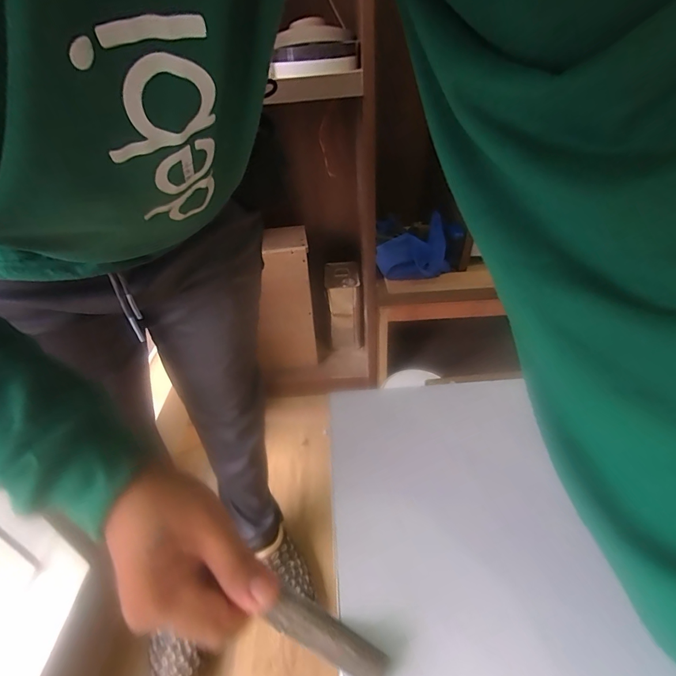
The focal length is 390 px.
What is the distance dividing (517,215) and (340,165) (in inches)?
38.08

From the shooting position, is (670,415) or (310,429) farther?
(310,429)

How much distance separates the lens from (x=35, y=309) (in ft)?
1.27

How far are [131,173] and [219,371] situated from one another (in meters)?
0.37

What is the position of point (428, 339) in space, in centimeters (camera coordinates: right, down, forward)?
(26.0, 0.4, 113.2)

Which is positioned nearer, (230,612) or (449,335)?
(230,612)

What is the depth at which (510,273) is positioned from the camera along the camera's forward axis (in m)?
0.17

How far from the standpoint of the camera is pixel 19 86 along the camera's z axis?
157 millimetres

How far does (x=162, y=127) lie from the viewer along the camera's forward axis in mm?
215

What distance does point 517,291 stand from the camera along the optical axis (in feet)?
0.57

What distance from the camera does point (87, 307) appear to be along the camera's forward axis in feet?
1.35

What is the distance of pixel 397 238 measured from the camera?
88.3 centimetres

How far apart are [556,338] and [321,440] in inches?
37.74

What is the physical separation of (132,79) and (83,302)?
293 millimetres

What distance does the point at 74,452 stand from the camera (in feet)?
0.76

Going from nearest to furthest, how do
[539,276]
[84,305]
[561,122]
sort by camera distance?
[561,122] → [539,276] → [84,305]

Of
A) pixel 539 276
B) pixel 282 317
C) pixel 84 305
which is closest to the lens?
pixel 539 276

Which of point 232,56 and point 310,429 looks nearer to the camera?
point 232,56

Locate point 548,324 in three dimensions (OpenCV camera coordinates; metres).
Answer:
(0.086, -0.006, 0.161)

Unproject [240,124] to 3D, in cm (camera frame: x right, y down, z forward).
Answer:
(-6.7, -14.7, 26.3)

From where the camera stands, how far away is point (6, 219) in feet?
0.78

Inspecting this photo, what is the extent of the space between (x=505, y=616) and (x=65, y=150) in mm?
327

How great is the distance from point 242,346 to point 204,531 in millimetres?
347
